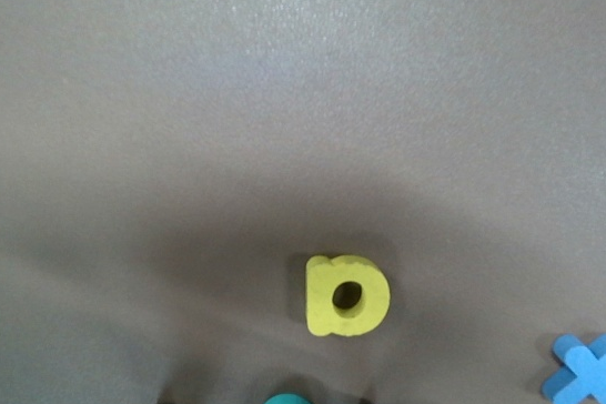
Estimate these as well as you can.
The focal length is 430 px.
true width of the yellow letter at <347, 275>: 25 mm
